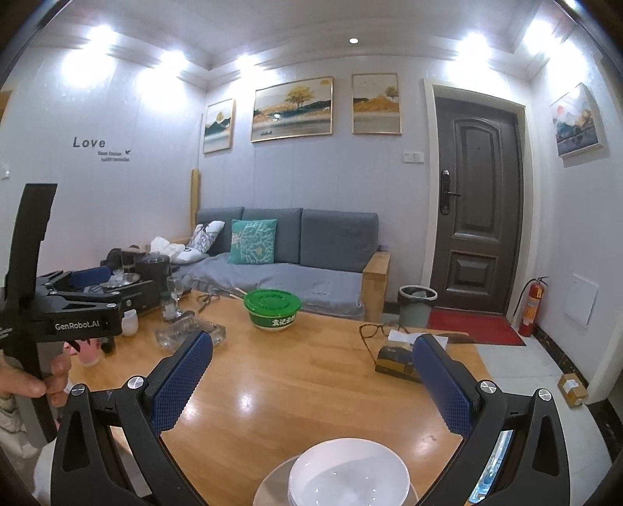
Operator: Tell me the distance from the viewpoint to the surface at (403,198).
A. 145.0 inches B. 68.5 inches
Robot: B. 68.5 inches
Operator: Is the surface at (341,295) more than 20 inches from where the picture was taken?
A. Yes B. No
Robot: A. Yes
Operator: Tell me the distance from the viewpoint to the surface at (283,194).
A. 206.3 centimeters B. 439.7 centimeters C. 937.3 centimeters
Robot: A. 206.3 centimeters
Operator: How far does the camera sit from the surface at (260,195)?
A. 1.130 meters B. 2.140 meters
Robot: B. 2.140 meters
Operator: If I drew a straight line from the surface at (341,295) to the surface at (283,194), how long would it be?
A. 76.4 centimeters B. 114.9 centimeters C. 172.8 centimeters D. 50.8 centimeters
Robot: B. 114.9 centimeters
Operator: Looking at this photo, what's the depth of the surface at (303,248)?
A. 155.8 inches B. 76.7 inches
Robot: B. 76.7 inches
